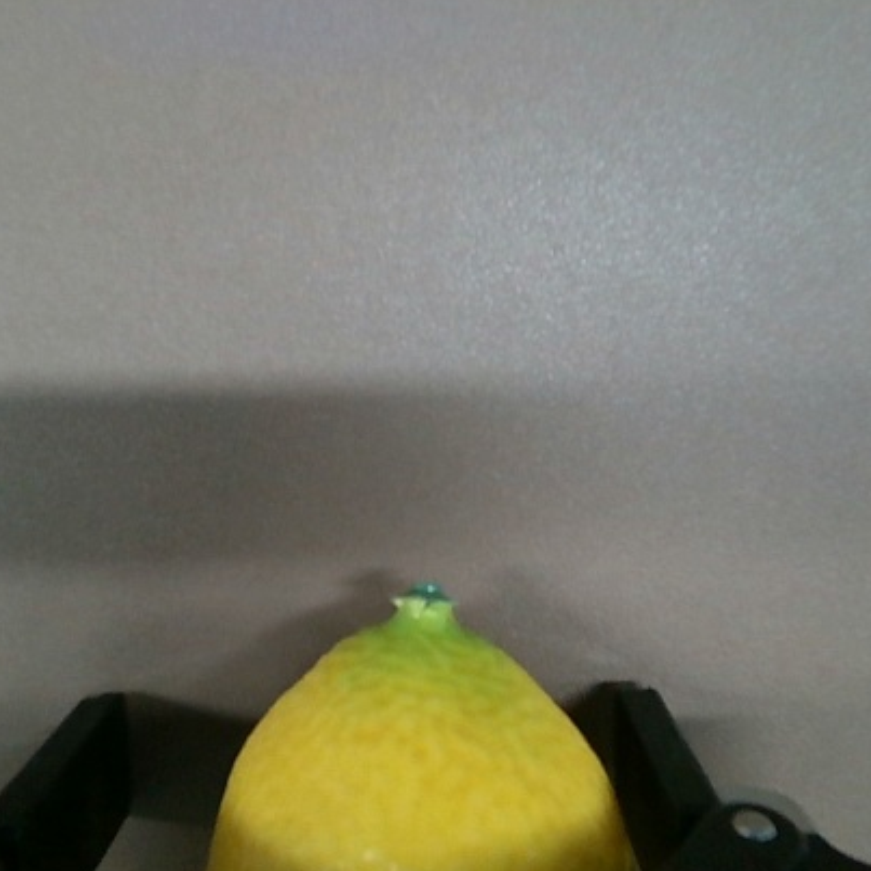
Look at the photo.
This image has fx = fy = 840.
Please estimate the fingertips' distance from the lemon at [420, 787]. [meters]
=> 0.062 meters.
